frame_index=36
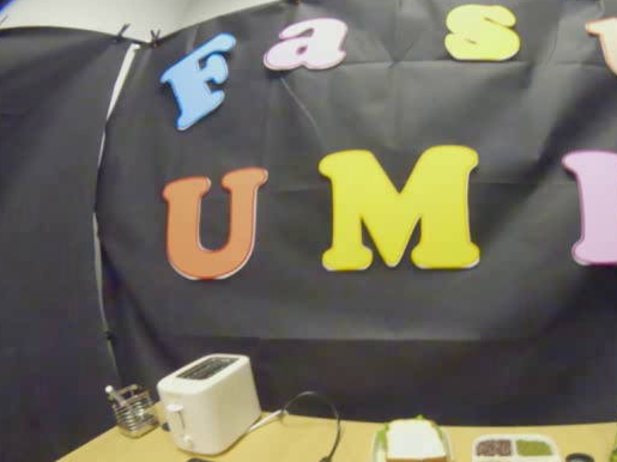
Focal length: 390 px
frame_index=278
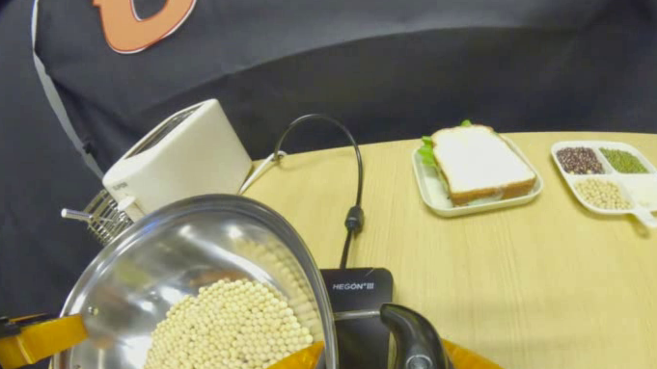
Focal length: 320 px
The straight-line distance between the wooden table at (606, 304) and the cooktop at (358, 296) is 9 in.
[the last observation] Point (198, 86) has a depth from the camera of 23 in.
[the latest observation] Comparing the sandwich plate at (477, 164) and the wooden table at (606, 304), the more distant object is the sandwich plate.
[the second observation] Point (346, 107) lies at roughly 23 in from the camera.
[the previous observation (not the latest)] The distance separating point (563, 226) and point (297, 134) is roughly 27 in.
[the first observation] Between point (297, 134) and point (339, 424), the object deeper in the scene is point (297, 134).
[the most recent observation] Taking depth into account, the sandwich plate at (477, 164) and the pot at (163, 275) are 14 in apart.
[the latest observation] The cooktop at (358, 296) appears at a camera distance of 8 in.
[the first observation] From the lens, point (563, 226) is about 29 in away.
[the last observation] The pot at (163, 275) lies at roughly 10 in from the camera.
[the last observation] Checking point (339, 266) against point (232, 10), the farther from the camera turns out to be point (232, 10).
